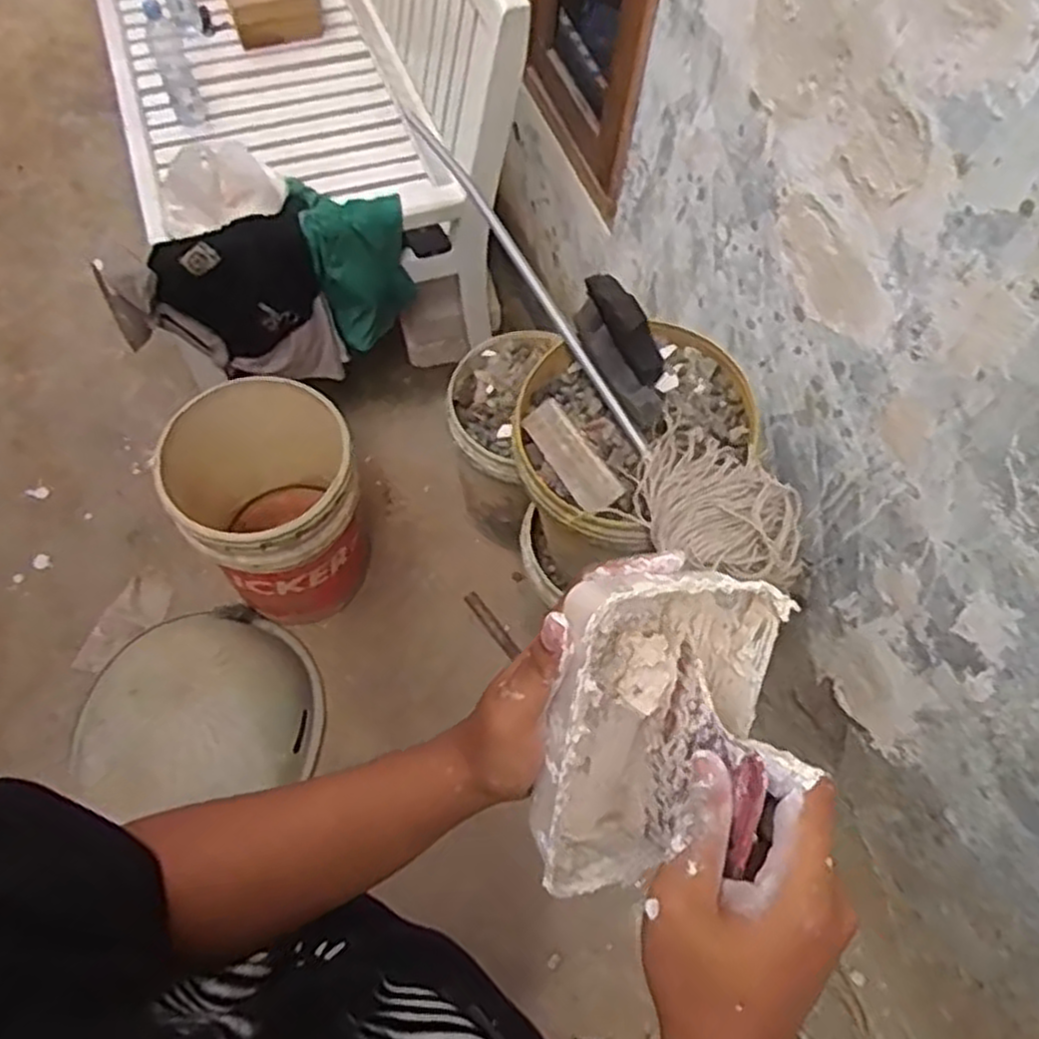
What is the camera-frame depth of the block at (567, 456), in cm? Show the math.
Edges: (533, 409), (610, 506)
Actual size across the line of sight ≈ 15.6 cm
Size in the image = √((610 - 533)² + (506 - 409)²) = 124 px
Focal length ≈ 780 px
Depth = focal length · actual size / size in the image = 780 · 15.6 / 124 = 98.1 cm
